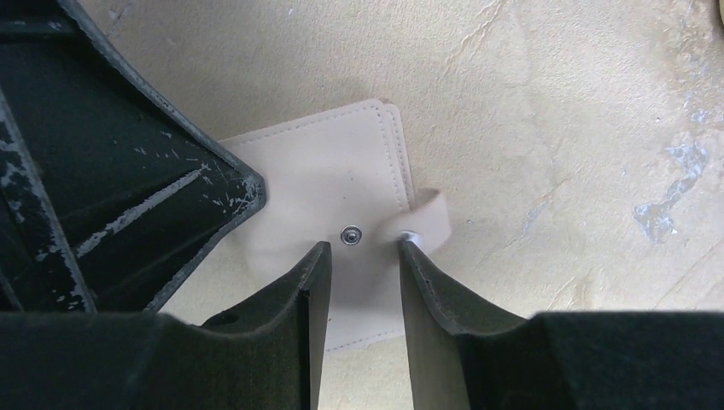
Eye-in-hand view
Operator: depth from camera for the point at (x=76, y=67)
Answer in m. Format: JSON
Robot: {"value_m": 0.076}
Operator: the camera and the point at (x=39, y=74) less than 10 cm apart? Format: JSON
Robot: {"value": true}
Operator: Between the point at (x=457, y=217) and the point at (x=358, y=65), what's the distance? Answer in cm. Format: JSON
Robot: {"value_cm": 8.6}
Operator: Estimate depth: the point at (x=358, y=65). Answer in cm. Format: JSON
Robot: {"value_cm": 15.6}
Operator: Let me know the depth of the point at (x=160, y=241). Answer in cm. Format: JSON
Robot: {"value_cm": 9.9}
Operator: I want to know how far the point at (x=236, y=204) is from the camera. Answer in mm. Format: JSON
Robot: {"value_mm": 128}
